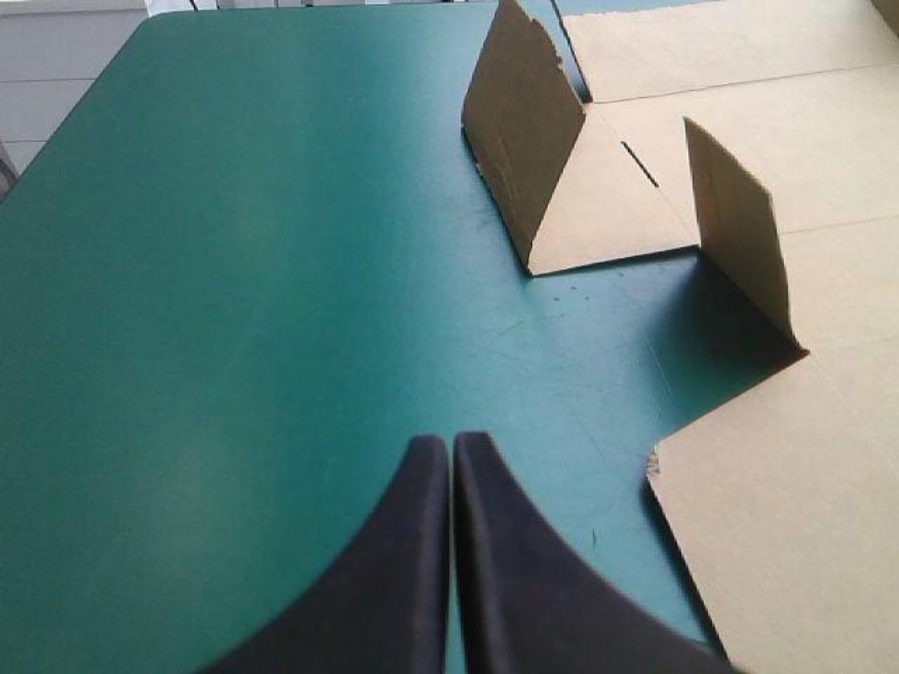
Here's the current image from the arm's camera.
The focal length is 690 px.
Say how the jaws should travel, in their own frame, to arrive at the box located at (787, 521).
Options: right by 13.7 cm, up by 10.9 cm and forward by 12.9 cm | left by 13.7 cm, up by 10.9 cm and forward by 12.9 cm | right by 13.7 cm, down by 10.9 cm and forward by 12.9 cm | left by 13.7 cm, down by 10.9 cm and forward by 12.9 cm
right by 13.7 cm, down by 10.9 cm and forward by 12.9 cm
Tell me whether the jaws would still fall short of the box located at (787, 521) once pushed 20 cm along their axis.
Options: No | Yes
No
